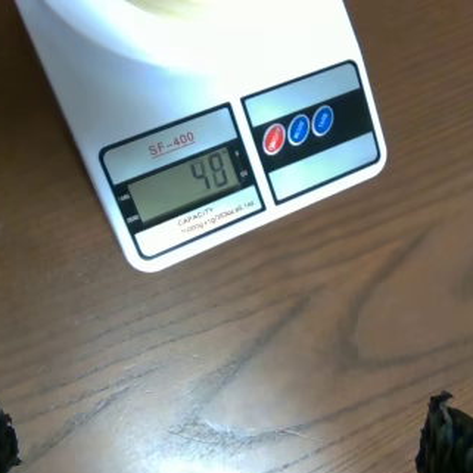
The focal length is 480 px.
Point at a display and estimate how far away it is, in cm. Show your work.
Position in the image: (202, 177)
Edges: (134, 204), (233, 166)
Span in the image = sqrt((233 - 134)**2 + (204 - 166)**2) = 106 px
True span ~ 5.1 cm
Distance = focal length * true span / span in the image = 480 * 5.1 / 106 = 23.1 cm
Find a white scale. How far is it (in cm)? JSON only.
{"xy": [218, 102], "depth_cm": 22.7}
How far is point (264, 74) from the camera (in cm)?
23.2
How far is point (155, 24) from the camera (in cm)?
19.7
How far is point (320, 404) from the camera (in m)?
0.271
